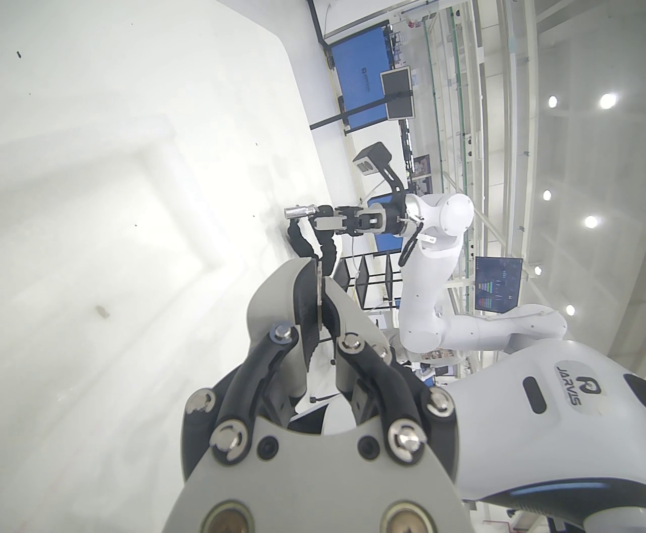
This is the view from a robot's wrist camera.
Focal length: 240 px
the point at x=267, y=14 range from camera: 2.07 m
lens-to-point at x=560, y=322 distance: 0.50 m
camera depth of the point at x=370, y=92: 3.57 m
deeper of the point at x=405, y=38 and the point at x=520, y=447: the point at x=405, y=38
depth at the point at x=77, y=37: 0.17 m
